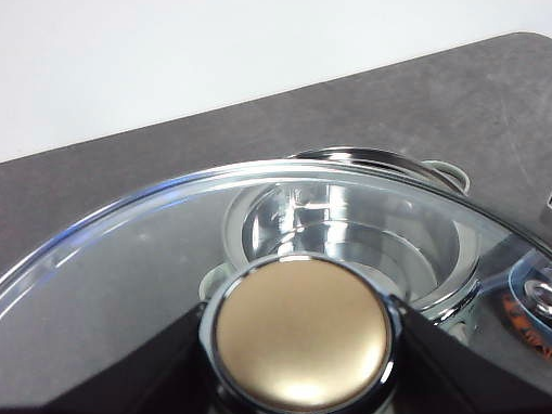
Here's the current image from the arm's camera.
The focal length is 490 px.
### How far does the spot at pixel (x=351, y=62) lie from the point of view of this shot?
A) 2085 mm B) 981 mm
B

### camera to the spot at pixel (x=120, y=17) distance pls
A) 449 mm B) 761 mm
B

### Distance of the spot at pixel (x=351, y=62) relative to the spot at pixel (x=120, y=17)?
A) 443 mm B) 1603 mm C) 842 mm
A

### For the log: distance between the spot at pixel (x=7, y=365) and the spot at pixel (x=356, y=195)?
A) 65 mm B) 30 mm C) 143 mm
C

### How far apart, point to point, are the spot at pixel (x=485, y=136) and the spot at pixel (x=90, y=228)?
A) 734 mm B) 1493 mm
A

### The spot at pixel (x=356, y=195) and the spot at pixel (x=485, y=136): how much farther off is the second one?
A) 574 mm B) 300 mm
A

